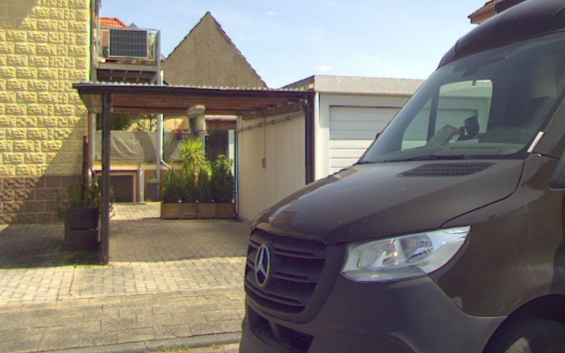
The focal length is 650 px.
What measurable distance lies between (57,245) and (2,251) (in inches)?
28.6

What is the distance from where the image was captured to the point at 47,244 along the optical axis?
10217 mm

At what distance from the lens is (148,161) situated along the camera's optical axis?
19130 millimetres

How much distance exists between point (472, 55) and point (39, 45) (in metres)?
11.2

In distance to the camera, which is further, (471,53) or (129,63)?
(129,63)

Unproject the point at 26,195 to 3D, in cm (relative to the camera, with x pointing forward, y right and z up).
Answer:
(1359, -512, -35)

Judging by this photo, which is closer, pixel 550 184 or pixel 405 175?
pixel 550 184

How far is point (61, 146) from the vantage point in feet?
45.3

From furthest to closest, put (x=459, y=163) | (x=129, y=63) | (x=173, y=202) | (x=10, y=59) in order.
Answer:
(x=129, y=63), (x=173, y=202), (x=10, y=59), (x=459, y=163)

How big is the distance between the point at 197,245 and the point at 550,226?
7559 mm

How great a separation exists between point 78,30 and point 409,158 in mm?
11405

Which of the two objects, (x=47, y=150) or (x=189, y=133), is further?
(x=189, y=133)

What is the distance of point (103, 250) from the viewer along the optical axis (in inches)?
381

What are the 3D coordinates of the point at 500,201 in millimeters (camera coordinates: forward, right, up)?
(2891, 993, -109)

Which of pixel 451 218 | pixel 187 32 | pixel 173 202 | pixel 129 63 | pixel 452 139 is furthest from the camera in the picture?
pixel 187 32

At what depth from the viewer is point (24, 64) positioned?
44.4ft

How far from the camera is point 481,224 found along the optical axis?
2.91 m

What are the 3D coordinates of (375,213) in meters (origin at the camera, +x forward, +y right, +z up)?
(3.15, 0.46, -0.17)

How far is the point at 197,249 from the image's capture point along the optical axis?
9.66m

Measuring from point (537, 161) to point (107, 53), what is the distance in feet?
56.1

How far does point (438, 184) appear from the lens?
3.02 m

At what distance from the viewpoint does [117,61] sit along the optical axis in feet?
61.6

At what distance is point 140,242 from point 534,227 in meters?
8.18
